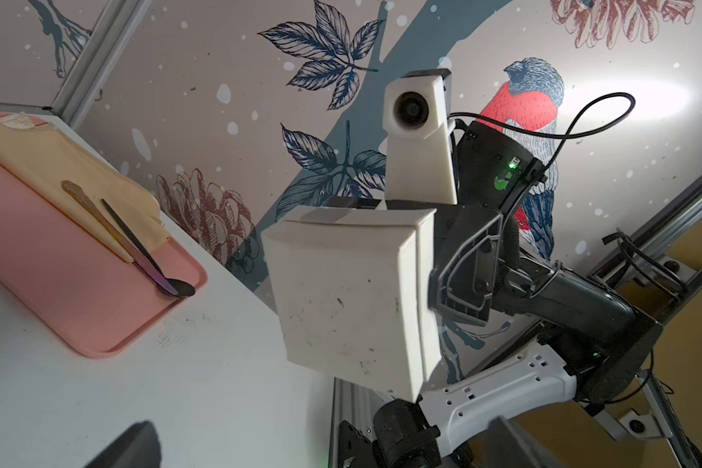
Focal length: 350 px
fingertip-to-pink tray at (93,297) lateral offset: 27.3cm left.
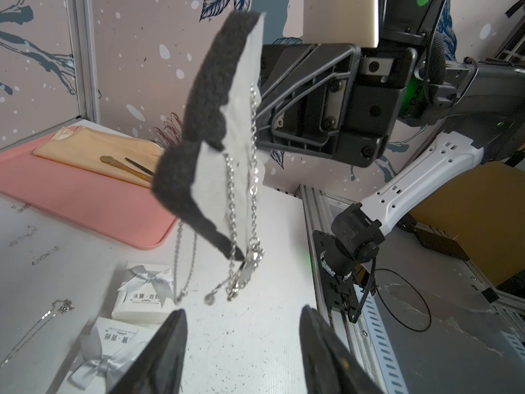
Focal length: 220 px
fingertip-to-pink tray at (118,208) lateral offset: 25.3cm left.
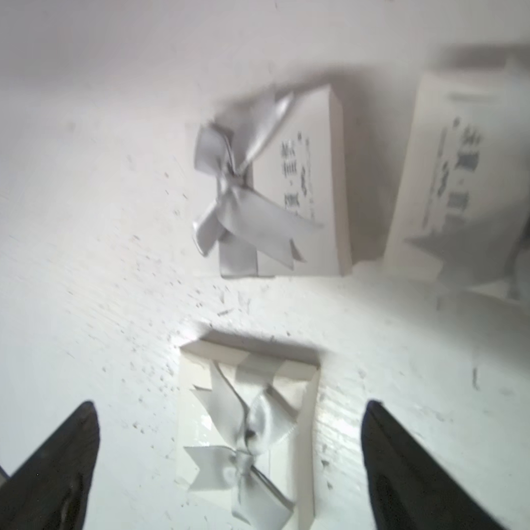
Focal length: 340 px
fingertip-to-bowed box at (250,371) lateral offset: 0.9cm right.
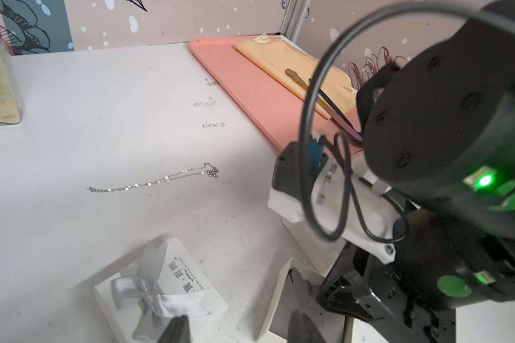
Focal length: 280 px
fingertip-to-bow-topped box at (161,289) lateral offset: 6.1cm left.
